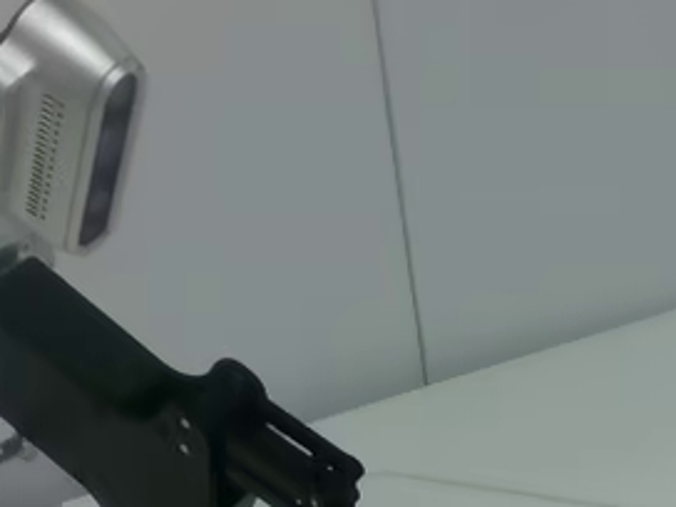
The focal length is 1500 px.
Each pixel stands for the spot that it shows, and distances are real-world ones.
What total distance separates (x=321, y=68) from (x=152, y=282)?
0.619 ft

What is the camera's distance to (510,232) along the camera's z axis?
1119 mm

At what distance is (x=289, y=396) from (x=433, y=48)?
0.874ft

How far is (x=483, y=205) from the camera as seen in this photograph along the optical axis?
3.620 ft

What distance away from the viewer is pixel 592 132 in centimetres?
116.4

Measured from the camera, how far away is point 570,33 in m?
1.15

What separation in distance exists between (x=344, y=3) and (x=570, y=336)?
1.038 feet

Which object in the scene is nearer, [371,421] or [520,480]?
[520,480]

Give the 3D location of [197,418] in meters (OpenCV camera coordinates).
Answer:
(-0.039, 0.046, 0.415)

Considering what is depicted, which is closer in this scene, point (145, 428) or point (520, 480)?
point (145, 428)

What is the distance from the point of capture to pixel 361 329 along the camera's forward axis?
104.3 centimetres

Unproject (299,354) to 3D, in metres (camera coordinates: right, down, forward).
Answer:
(-0.026, 0.068, 1.013)

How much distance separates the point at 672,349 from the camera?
106.8 centimetres

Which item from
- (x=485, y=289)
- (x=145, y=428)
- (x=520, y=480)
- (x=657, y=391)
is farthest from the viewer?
(x=485, y=289)

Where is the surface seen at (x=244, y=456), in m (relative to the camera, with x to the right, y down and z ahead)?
(-0.026, 0.056, 0.416)

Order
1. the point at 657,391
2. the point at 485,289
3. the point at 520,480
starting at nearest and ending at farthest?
the point at 520,480
the point at 657,391
the point at 485,289

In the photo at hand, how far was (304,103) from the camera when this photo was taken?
3.315ft

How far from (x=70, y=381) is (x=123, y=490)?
36mm

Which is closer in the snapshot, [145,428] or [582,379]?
[145,428]

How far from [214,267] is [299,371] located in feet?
0.32

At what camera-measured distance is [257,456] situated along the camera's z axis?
0.41m

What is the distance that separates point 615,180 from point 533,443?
1.269ft

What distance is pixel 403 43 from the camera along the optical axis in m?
1.06
